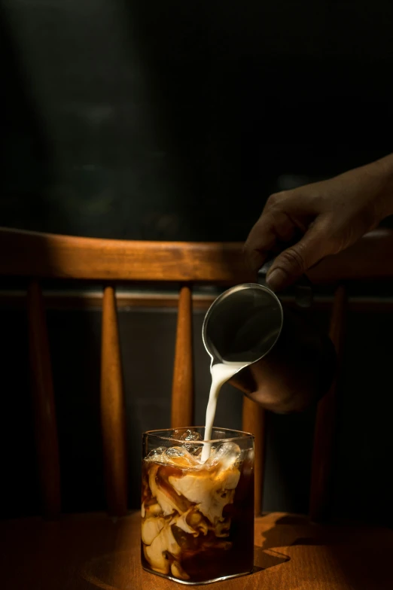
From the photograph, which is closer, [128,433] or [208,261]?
[208,261]

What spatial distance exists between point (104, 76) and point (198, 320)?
44cm

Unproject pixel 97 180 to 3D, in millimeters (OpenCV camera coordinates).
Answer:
(-164, -191, 989)

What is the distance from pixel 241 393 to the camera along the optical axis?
3.31 feet

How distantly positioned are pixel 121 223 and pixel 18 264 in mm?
280

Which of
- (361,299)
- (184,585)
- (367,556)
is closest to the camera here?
(184,585)

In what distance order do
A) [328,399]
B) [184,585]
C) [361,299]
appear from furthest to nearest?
1. [361,299]
2. [328,399]
3. [184,585]

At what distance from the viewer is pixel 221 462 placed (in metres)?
0.50

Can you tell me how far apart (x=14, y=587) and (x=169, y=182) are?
676 millimetres

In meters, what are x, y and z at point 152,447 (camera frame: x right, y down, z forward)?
(-0.04, 0.13, 0.53)

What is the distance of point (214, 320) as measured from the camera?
58 centimetres

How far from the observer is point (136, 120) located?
1003mm

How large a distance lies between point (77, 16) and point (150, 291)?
48 cm

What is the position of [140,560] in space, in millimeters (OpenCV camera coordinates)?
(-51, 243, 545)

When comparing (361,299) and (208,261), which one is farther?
(361,299)

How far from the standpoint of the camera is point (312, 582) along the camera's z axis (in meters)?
0.49

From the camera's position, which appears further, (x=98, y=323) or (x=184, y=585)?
(x=98, y=323)

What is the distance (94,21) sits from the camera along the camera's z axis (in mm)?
1007

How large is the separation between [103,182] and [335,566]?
68cm

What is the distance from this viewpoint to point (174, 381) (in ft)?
2.51

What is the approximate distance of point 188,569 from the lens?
482 mm

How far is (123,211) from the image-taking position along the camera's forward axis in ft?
3.23

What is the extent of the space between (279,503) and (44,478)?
1.47 ft
